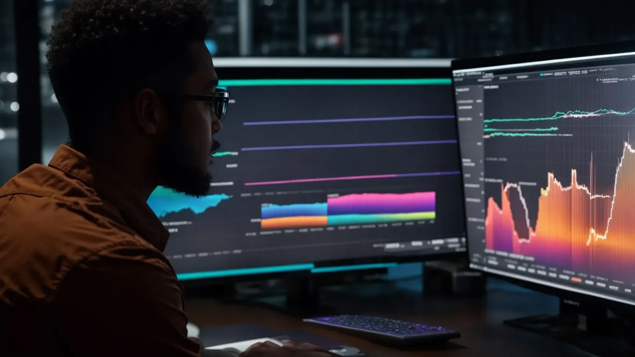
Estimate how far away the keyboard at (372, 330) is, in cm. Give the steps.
Edges: (305, 319), (446, 341)
Actual size ≈ 27.2 cm
Size in the image = √((446 − 305)² + (341 − 319)²) = 143 px
Focal length ≈ 700 px
Depth = focal length × actual size ÷ size in the image = 700 × 27.2 ÷ 143 = 133.1 cm
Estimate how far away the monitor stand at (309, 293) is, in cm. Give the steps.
Edges: (286, 308), (333, 309)
Actual size ≈ 10.9 cm
Size in the image = √((333 − 286)² + (309 − 308)²) = 47 px
Depth = focal length × actual size ÷ size in the image = 700 × 10.9 ÷ 47 = 162.3 cm
